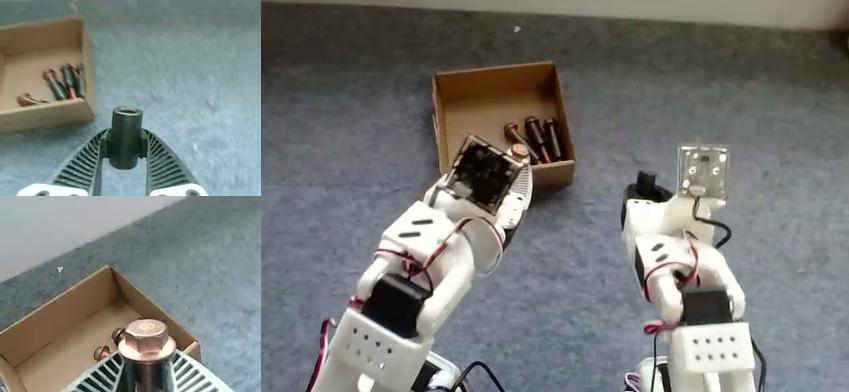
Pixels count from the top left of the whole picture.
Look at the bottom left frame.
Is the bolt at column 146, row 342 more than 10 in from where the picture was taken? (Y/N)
N
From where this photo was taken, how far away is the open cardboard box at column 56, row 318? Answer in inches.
13.6 in
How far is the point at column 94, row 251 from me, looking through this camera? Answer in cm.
46.7 cm
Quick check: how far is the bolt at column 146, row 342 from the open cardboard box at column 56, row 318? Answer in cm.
25.2 cm
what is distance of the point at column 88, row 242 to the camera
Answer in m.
0.484 m
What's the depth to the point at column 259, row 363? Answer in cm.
29.0 cm
